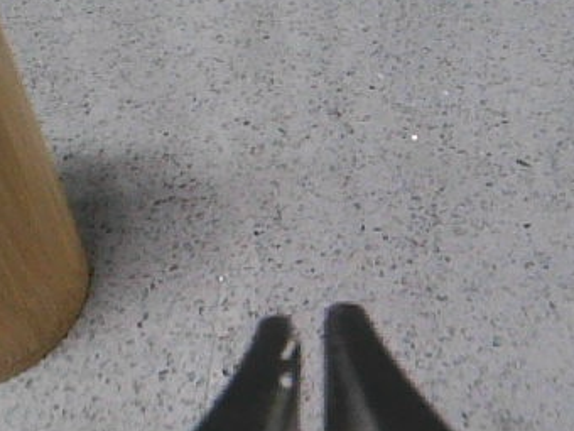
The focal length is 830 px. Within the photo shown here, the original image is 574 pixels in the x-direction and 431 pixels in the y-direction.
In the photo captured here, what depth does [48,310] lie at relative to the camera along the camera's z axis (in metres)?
0.292

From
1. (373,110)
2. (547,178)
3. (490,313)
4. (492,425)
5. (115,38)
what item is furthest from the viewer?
(115,38)

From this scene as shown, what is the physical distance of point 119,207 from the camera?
1.134 ft

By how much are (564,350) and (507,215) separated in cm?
6.1

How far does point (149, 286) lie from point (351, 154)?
103mm

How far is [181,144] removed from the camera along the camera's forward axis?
1.201 ft

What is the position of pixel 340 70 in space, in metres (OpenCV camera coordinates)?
(0.025, -0.069, 0.392)

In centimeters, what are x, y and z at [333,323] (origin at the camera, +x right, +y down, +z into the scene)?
(0.6, 1.4, 10.9)

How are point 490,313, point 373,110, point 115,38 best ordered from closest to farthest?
1. point 490,313
2. point 373,110
3. point 115,38

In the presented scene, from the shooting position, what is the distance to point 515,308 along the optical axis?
0.306m

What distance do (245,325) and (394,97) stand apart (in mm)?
134

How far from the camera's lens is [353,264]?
1.055 ft

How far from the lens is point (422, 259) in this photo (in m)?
0.321

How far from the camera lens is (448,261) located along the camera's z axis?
1.050ft

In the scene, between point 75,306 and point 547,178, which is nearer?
point 75,306

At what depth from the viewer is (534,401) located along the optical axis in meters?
0.284

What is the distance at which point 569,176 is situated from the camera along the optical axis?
0.343 metres

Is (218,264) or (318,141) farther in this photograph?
(318,141)

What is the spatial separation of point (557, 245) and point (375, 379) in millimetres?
248

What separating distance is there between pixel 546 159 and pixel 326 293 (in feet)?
0.374

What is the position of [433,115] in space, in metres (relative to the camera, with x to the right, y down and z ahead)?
(0.066, -0.045, 0.369)

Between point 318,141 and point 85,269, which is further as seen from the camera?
point 318,141

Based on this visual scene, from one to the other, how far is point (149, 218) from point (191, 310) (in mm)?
48
